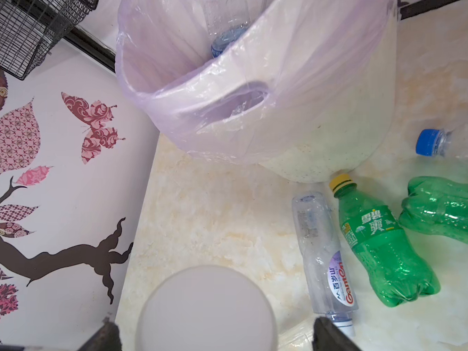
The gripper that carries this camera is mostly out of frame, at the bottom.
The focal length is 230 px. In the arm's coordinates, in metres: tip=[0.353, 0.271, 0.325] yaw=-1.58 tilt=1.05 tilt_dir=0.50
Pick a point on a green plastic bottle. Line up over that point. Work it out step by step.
Green plastic bottle: at (402, 277)
Where the gripper would land: (212, 331)
Offset right in the image ≈ 0.054 m
Offset up in the image ≈ 0.032 m
Image right, in the arm's axes = (cos(yaw), sin(yaw)) = (cos(-1.58), sin(-1.58)) = (-0.009, -1.000)
Image up, in the arm's axes = (-sin(yaw), cos(yaw)) = (1.000, -0.009)
Move = offset right × image right + offset up × image up = 0.054 × (-0.009, -1.000) + 0.032 × (1.000, -0.009) = (0.032, -0.054) m
Goal = tip + move = (0.353, 0.271) + (0.032, -0.054) = (0.385, 0.217) m
Distance to move = √(0.032² + (-0.054)²) = 0.063 m
Lined up already (within 0.02 m)? 0.063 ≥ 0.02, so no
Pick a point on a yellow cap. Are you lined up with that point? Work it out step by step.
Yellow cap: at (342, 180)
Where the gripper would land: (212, 331)
Offset right in the image ≈ 0.016 m
Offset up in the image ≈ 0.158 m
Image right, in the arm's axes = (cos(yaw), sin(yaw)) = (cos(-1.58), sin(-1.58)) = (-0.009, -1.000)
Image up, in the arm's axes = (-sin(yaw), cos(yaw)) = (1.000, -0.009)
Move = offset right × image right + offset up × image up = 0.016 × (-0.009, -1.000) + 0.158 × (1.000, -0.009) = (0.158, -0.017) m
Goal = tip + move = (0.353, 0.271) + (0.158, -0.017) = (0.511, 0.254) m
Distance to move = √(0.158² + (-0.017)²) = 0.159 m
Lined up (within 0.02 m)? 0.159 ≥ 0.02, so no
